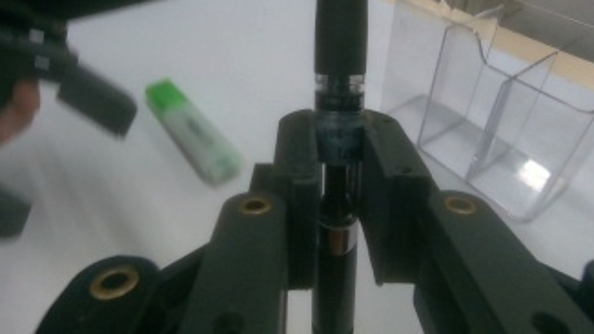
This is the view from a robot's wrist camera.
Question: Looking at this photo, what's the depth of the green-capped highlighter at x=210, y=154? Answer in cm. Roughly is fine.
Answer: roughly 26 cm

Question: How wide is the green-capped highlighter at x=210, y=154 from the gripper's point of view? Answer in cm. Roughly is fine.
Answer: roughly 3 cm

